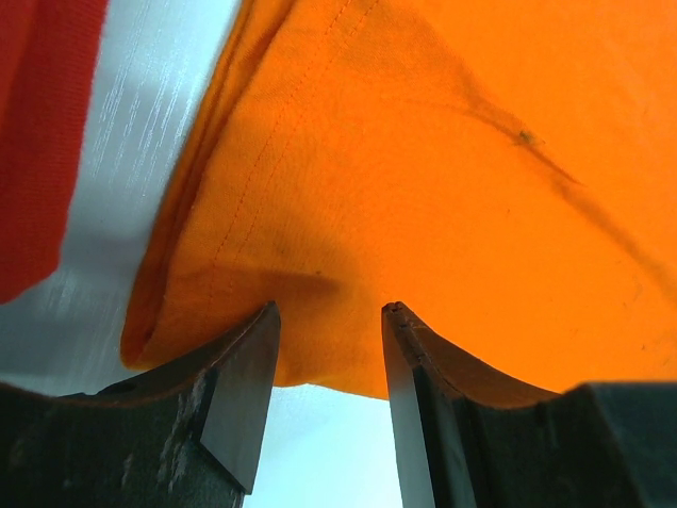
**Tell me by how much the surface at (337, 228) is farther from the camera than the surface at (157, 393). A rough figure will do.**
roughly 82 mm

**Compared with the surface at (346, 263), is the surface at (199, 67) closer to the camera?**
yes

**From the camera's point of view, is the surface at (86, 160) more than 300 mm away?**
no

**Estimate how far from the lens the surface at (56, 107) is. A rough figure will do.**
roughly 103 mm

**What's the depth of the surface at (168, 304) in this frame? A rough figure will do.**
roughly 128 mm

